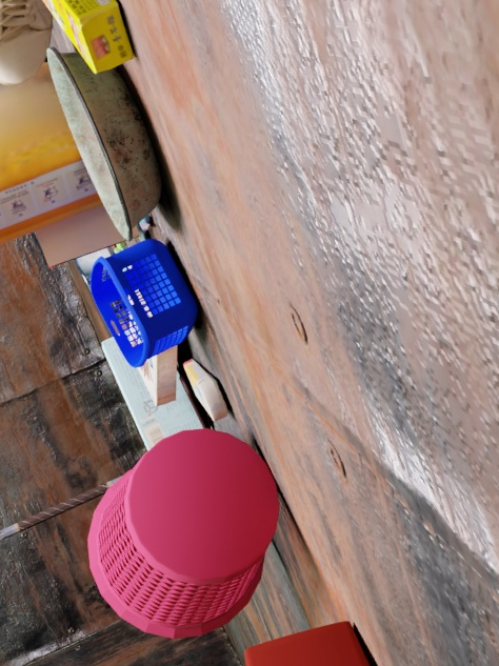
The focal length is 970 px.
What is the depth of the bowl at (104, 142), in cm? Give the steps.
Endpoints: (55, 48), (133, 238)
True size ≈ 15.7 cm
Size in the image = √((133 - 55)² + (238 - 48)²) = 205 px
Depth = focal length · true size / size in the image = 970 · 15.7 / 205 = 74.3 cm
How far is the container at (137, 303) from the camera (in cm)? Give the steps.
Endpoints: (118, 252), (171, 348)
True size ≈ 9.6 cm
Size in the image = √((171 - 118)² + (348 - 252)²) = 110 px
Depth = focal length · true size / size in the image = 970 · 9.6 / 110 = 84.7 cm
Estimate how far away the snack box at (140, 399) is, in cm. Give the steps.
Endpoints: (107, 338), (155, 444)
True size ≈ 14.0 cm
Size in the image = √((155 - 107)² + (444 - 338)²) = 116 px
Depth = focal length · true size / size in the image = 970 · 14.0 / 116 = 117.1 cm
